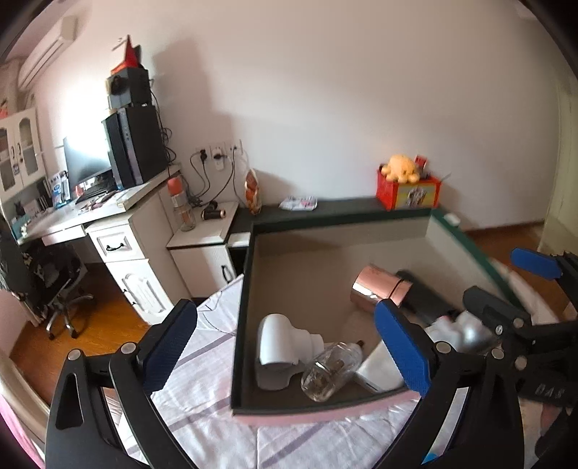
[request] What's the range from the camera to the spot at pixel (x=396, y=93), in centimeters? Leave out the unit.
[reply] 89.5
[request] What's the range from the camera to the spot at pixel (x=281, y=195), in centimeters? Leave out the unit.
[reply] 121.3
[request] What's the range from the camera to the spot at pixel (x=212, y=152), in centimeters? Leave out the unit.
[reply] 107.3
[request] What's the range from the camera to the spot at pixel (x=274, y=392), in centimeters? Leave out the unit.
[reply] 15.2
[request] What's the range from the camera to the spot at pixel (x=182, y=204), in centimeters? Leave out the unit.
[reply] 94.1
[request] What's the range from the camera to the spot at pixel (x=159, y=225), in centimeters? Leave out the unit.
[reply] 88.1
